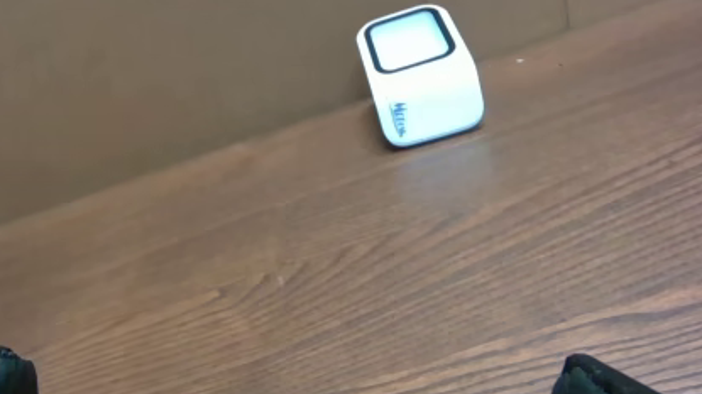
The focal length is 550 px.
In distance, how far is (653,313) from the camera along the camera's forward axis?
0.297 meters

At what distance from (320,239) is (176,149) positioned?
0.295 metres

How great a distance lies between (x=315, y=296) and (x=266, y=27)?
32.7cm

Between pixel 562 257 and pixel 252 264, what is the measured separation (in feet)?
0.701

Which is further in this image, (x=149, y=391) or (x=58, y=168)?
(x=58, y=168)

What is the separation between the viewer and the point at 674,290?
1.001ft

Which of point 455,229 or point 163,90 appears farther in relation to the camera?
point 163,90

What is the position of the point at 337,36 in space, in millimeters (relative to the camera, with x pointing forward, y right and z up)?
(590, -16, 173)

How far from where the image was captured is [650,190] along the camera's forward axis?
14.70 inches

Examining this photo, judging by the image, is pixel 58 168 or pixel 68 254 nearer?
pixel 68 254

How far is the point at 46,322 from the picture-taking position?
0.426m

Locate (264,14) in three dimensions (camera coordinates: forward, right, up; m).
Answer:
(0.567, -0.091, 0.192)

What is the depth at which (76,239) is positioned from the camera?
0.529 m

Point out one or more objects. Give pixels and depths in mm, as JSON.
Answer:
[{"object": "brown cardboard wall", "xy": [85, 32], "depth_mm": 550}]

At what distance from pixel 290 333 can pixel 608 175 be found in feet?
0.794

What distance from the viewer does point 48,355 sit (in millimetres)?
388

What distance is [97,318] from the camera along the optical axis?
412 millimetres

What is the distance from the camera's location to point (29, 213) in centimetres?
65.5
